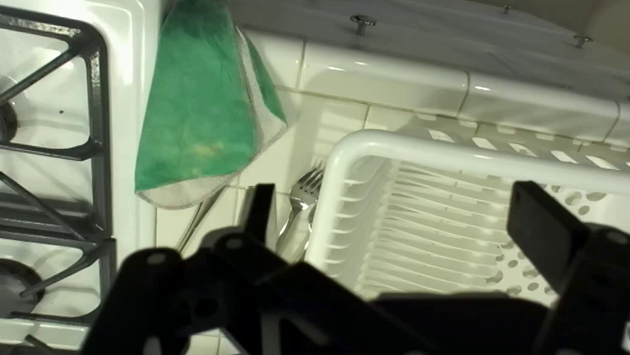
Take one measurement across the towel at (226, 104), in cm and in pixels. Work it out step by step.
True span ≈ 12.1 cm
Edges: (150, 90), (284, 116)
Span in pixels = √((284 − 150)² + (116 − 90)²) = 136 px
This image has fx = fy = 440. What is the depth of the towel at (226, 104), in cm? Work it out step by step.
Depth = focal length × true span / span in pixels = 440 × 12.1 / 136 = 39.1 cm
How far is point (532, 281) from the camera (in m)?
0.499
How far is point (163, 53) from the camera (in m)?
0.374
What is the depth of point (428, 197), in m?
0.451
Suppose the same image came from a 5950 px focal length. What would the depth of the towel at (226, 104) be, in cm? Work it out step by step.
Depth = focal length × true span / span in pixels = 5950 × 12.1 / 136 = 529.4 cm
